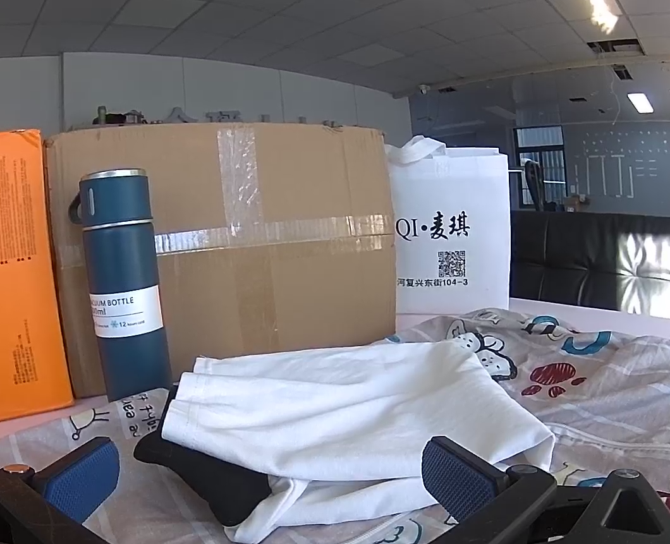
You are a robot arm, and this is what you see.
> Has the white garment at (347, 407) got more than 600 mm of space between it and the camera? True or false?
False.
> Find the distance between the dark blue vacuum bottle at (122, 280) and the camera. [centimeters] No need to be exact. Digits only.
37
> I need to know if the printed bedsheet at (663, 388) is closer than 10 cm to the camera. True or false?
False.
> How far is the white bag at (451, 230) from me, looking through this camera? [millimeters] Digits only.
704
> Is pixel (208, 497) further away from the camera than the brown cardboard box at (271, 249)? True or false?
False.
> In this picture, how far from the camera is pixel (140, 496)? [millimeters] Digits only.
232
